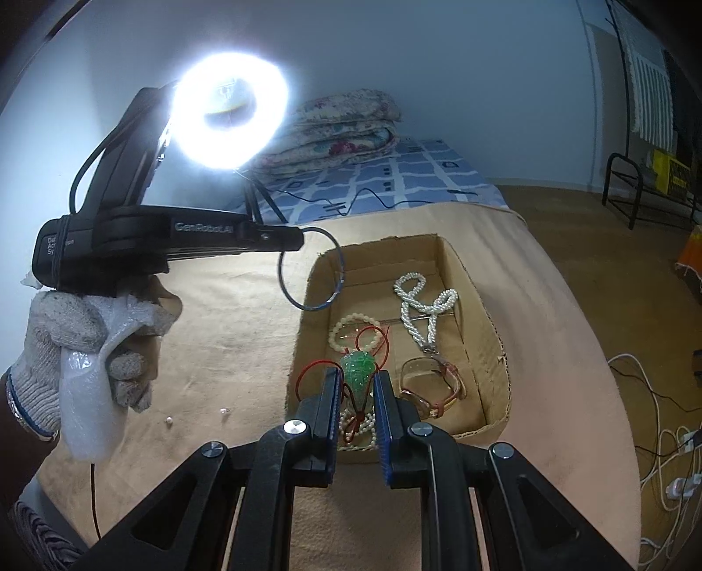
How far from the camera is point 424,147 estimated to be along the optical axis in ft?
3.616

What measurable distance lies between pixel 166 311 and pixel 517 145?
72.62 inches

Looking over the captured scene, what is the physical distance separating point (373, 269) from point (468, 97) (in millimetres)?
1454

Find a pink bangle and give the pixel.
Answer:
(432, 387)

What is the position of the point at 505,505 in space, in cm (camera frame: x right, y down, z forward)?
(3.5, 4.6, 4.2)

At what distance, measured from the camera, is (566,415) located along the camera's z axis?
0.187 m

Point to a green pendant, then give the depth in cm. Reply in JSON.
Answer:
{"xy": [358, 374], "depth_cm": 12.8}

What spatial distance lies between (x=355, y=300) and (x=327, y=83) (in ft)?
4.693

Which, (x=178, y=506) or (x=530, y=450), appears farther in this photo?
(x=530, y=450)

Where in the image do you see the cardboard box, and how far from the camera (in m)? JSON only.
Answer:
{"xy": [474, 329], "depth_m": 0.249}

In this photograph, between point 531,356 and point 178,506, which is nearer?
point 178,506

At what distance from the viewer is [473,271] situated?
1.188 ft

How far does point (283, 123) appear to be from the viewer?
2.969 ft

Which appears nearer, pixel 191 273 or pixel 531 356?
pixel 531 356

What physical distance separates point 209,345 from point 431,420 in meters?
0.323

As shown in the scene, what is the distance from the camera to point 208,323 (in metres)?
0.403

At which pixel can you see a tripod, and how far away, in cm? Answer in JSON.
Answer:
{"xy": [231, 117], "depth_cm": 46.2}

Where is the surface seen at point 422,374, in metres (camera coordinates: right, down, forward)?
(0.069, 0.068, 0.256)

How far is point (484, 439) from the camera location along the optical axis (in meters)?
0.165

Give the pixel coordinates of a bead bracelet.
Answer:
(351, 336)

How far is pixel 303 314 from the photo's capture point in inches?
10.80

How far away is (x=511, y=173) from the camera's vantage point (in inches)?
53.33
